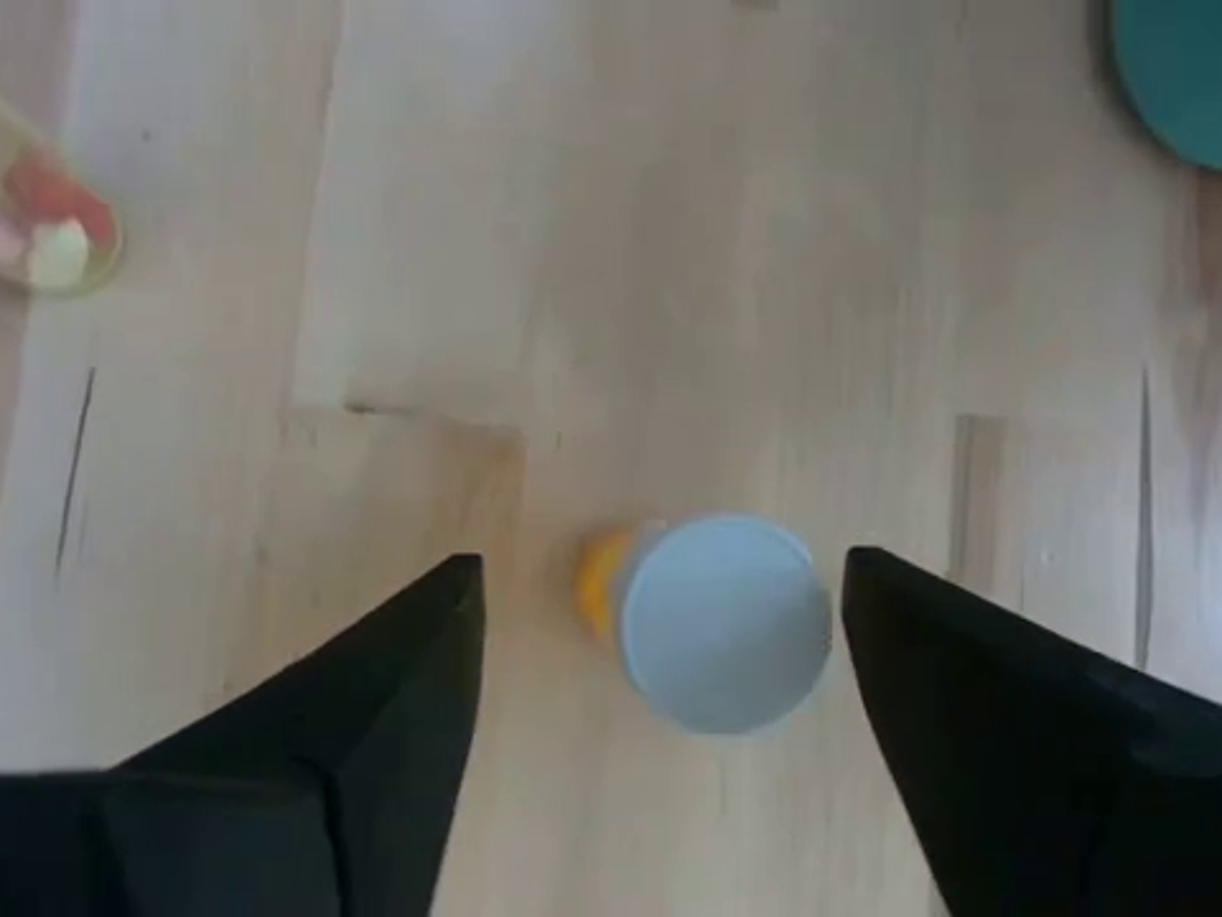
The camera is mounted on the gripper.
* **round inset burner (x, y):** Not found
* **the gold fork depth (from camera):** No gold fork in this image
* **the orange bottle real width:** 2.7 centimeters
